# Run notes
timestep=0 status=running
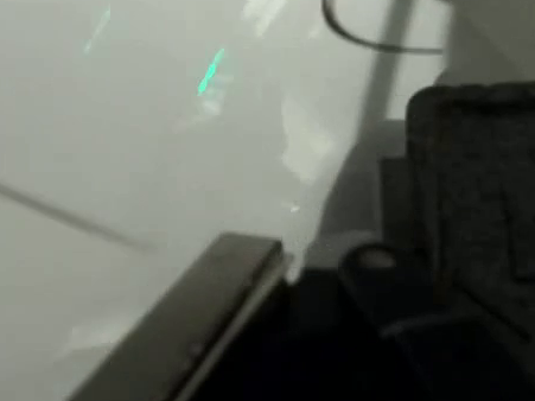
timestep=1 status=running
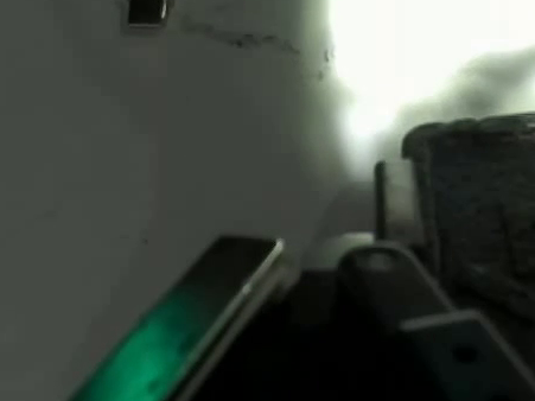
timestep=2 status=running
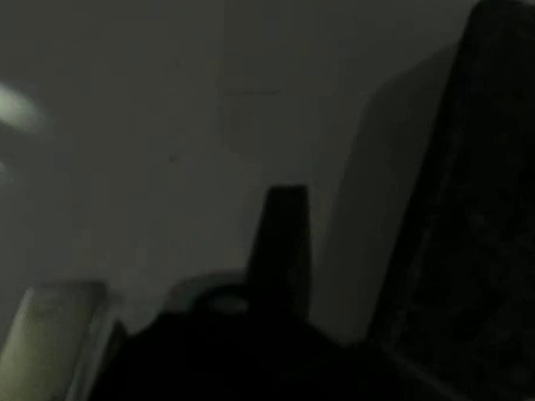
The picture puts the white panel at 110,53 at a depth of 23 cm.
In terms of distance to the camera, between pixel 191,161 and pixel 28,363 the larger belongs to pixel 191,161.
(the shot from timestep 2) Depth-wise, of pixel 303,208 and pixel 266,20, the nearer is pixel 303,208.
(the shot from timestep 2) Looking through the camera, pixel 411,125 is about 20 cm away.
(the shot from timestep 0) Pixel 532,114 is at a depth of 16 cm.
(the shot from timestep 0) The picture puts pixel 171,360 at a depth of 10 cm.
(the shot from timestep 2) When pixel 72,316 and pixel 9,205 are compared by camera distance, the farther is pixel 9,205.
